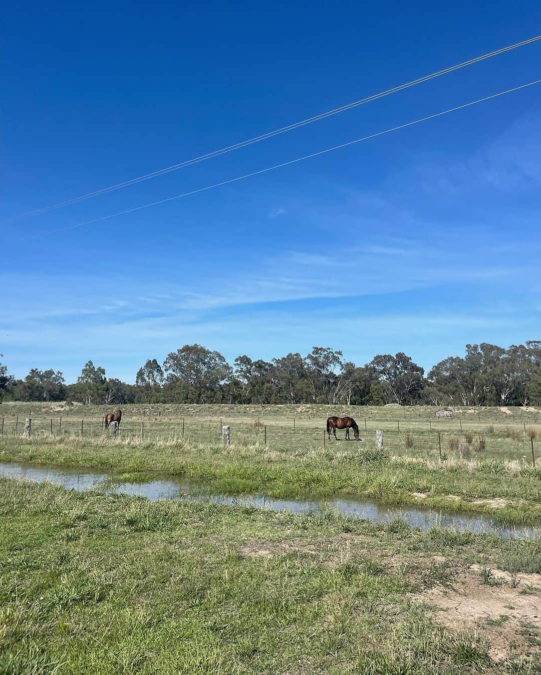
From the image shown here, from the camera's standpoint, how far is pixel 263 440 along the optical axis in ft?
91.0

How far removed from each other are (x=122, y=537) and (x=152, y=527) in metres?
0.83

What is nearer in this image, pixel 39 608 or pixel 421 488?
pixel 39 608

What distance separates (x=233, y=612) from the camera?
574 centimetres

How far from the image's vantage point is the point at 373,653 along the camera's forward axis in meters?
4.79

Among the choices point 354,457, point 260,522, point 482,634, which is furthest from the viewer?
point 354,457

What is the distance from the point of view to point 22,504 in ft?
37.6

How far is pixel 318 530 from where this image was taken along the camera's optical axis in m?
9.80

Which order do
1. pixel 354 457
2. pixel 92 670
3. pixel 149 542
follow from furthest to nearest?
pixel 354 457
pixel 149 542
pixel 92 670

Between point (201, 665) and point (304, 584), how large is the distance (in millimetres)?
2374

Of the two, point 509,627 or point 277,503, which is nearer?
point 509,627

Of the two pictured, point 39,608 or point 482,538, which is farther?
point 482,538

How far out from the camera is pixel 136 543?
856 centimetres

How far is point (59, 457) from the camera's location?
2166 centimetres

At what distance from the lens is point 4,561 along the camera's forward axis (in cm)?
737

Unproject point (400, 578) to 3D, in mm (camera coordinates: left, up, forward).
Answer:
(-1857, -3439, 6934)

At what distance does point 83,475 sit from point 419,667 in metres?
16.1

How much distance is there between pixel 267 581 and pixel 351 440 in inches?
912

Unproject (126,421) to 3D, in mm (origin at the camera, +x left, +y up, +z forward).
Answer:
(14686, -8586, 49656)

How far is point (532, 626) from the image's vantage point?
5578 mm

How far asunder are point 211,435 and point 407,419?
32.8 metres

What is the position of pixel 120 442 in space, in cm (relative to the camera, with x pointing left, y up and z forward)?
(795, -558, 2581)

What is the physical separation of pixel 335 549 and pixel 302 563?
105 centimetres
